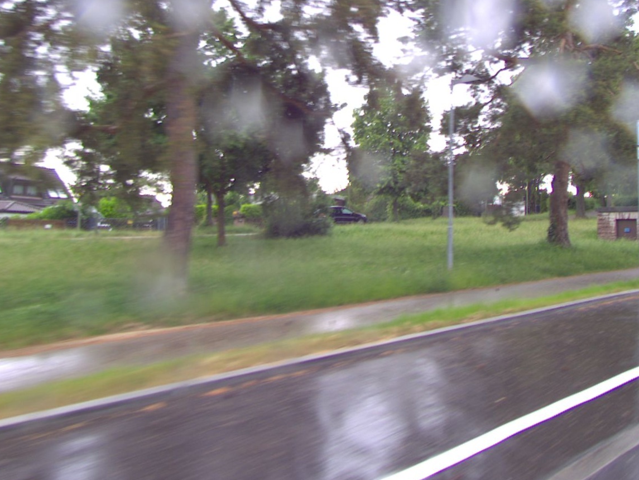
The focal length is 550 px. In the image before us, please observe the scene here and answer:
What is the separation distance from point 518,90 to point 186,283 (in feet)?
26.6

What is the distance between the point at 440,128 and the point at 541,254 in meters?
5.40

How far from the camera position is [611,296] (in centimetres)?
923

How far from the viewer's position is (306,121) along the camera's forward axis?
12658mm

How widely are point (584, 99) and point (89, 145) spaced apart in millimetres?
10404

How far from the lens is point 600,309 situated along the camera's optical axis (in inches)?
333

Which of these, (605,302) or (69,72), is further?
(605,302)

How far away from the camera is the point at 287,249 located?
62.8 ft

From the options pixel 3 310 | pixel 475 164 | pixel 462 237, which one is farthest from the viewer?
pixel 462 237

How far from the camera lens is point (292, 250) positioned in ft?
59.6

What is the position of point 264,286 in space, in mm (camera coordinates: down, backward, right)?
(815, -10181, -1011)

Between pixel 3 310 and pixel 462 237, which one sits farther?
pixel 462 237

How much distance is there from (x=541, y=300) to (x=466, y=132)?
9.87 metres

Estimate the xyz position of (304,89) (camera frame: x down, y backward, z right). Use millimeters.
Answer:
(-3201, -12053, -316)

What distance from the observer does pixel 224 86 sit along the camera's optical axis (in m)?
11.5

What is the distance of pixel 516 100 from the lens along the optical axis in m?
11.6

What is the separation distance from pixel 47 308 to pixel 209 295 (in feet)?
7.83

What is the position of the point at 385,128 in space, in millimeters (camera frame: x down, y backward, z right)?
(-7028, -35808, 4344)

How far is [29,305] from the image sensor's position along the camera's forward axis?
8177 mm

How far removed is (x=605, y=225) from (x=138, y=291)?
79.1 feet

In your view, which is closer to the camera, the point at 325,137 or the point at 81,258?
the point at 325,137

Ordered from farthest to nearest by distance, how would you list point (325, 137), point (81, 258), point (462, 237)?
point (462, 237) > point (81, 258) > point (325, 137)

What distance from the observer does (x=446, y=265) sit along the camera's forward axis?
13.2m
